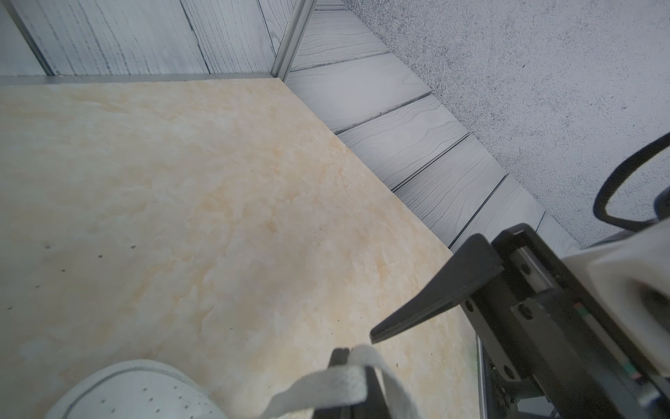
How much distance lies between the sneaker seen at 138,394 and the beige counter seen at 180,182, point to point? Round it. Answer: 22 centimetres
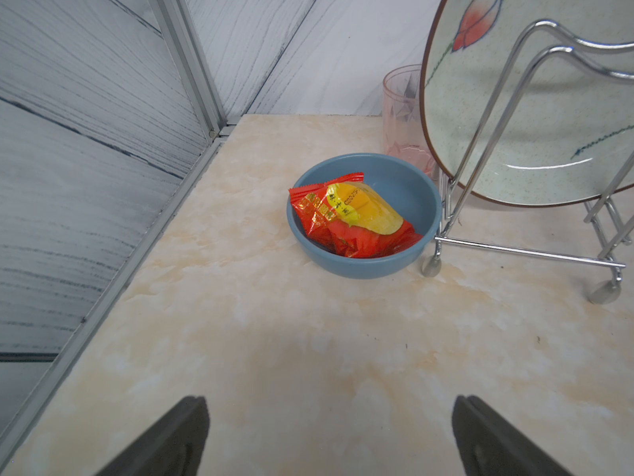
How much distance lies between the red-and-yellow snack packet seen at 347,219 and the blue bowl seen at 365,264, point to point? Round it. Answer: 4 centimetres
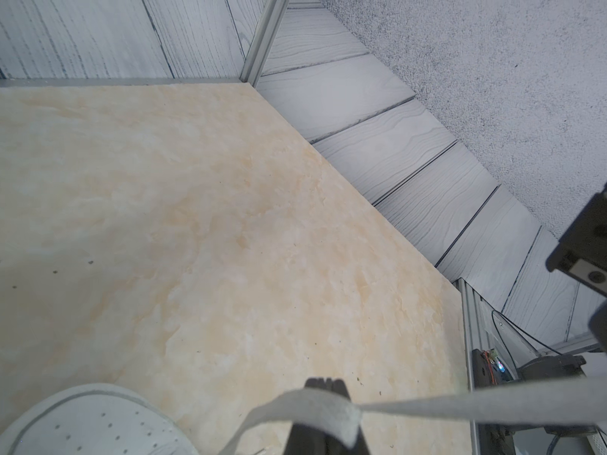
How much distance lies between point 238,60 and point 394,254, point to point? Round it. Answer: 52 centimetres
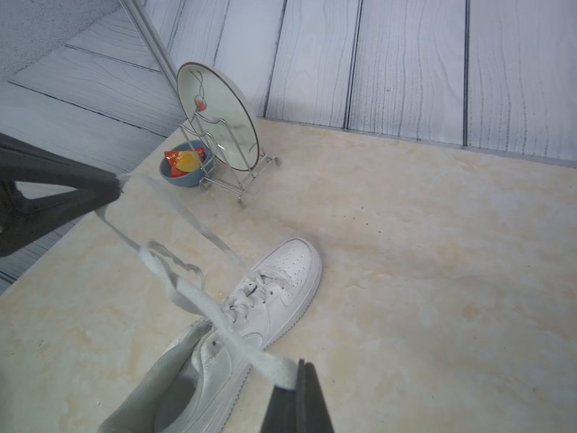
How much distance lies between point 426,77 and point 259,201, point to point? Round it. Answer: 35 centimetres
